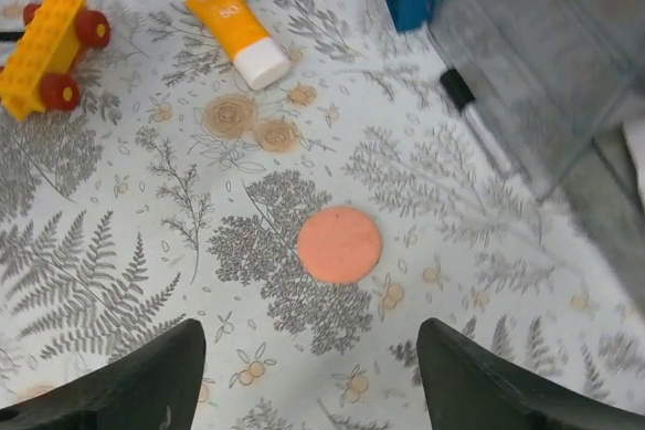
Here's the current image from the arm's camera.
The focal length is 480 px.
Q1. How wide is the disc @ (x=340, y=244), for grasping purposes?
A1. 5.3 cm

